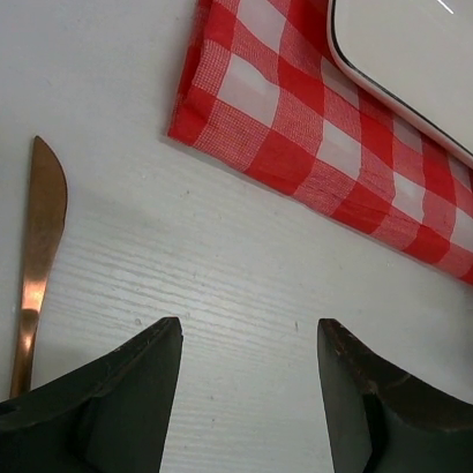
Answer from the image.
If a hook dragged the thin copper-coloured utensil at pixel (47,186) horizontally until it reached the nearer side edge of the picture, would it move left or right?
Left
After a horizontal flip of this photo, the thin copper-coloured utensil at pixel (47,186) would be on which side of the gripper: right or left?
Right
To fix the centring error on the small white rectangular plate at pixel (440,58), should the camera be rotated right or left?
Right
